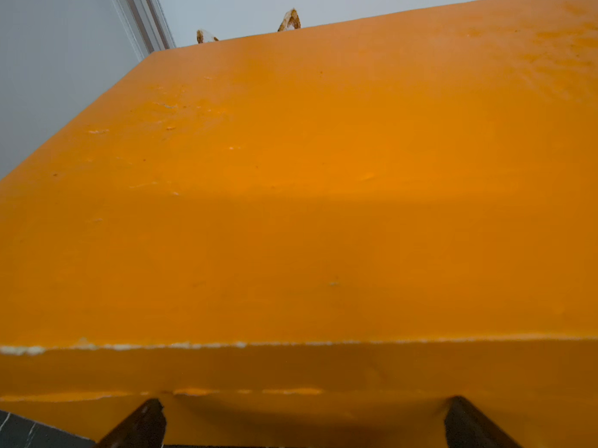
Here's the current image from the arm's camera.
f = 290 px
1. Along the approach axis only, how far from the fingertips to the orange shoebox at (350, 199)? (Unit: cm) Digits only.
2.8
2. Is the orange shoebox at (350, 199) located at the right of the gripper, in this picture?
Yes.
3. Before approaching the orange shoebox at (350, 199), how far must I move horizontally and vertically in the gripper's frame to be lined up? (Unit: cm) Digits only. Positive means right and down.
(1.4, -5.9)
